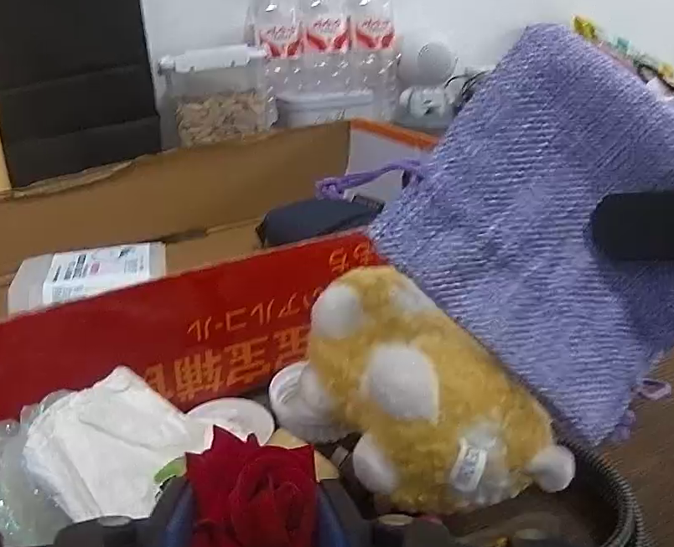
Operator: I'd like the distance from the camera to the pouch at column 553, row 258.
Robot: About 0.170 m.
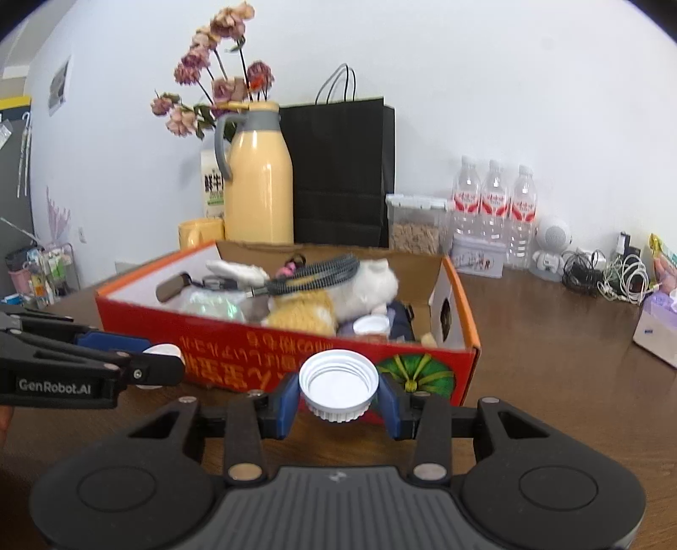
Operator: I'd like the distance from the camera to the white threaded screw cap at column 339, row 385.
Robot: About 0.136 m.
